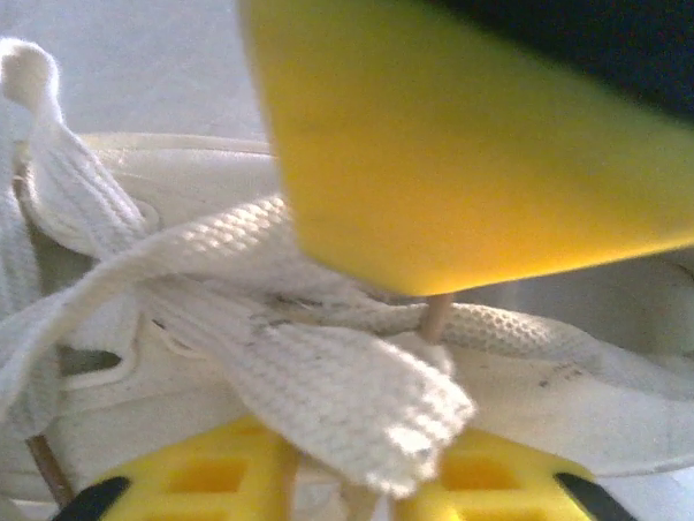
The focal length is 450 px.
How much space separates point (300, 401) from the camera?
0.061 m

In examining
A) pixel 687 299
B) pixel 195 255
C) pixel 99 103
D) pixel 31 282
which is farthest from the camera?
pixel 99 103

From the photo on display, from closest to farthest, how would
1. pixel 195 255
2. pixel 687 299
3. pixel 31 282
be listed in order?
1. pixel 195 255
2. pixel 31 282
3. pixel 687 299

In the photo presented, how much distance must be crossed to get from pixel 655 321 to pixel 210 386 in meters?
0.126

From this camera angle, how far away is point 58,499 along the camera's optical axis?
9.3 cm

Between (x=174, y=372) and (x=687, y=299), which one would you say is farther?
(x=687, y=299)

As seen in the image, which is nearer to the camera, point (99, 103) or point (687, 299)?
point (687, 299)

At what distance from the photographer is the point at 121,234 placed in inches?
3.79

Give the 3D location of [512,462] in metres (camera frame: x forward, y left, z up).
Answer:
(0.069, -0.025, -0.031)

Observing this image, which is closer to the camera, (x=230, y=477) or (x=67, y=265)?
(x=230, y=477)

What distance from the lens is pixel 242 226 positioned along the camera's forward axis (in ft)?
0.224

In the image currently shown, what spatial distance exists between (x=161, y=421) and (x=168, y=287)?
35mm

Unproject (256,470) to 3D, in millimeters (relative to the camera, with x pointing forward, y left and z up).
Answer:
(66, 13, -31)

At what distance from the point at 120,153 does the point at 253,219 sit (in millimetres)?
66

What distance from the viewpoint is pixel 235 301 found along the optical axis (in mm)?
76

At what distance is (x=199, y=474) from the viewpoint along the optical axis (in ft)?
0.235

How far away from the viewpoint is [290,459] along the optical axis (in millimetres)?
76

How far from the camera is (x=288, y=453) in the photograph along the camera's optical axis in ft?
0.248

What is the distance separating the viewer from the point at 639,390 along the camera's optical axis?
8.6 centimetres

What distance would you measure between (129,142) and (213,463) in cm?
8.7

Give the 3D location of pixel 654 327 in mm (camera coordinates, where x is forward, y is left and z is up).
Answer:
(134, -90, -20)

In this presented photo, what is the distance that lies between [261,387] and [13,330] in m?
0.044
